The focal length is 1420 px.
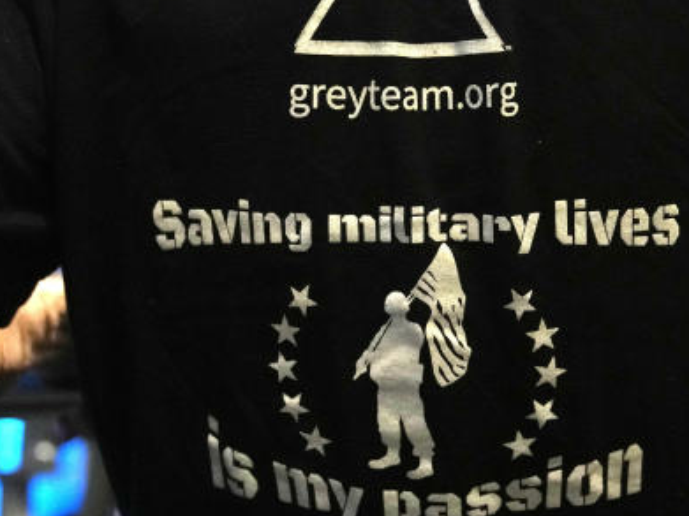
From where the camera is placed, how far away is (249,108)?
605 millimetres

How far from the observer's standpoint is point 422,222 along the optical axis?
1.93 feet

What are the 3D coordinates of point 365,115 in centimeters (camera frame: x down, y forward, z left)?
(-6, 59, -1)

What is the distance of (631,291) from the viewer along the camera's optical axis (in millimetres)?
584

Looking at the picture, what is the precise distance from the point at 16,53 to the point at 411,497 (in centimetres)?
26

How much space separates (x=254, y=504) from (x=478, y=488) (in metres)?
0.10

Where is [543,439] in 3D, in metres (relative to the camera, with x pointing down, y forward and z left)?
(0.08, 0.59, -0.08)

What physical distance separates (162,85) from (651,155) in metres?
0.21

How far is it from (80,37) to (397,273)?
0.56 feet

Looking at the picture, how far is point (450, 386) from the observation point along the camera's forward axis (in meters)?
0.59

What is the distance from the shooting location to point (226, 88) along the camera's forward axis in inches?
24.0

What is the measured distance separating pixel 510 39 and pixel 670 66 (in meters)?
0.07

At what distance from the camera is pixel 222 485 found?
0.64m

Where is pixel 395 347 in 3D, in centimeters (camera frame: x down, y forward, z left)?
(4, 59, -2)

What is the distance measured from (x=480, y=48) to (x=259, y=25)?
92mm

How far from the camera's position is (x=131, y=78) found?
2.05 feet

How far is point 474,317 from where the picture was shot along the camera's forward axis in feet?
1.94

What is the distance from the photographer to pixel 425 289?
591 millimetres
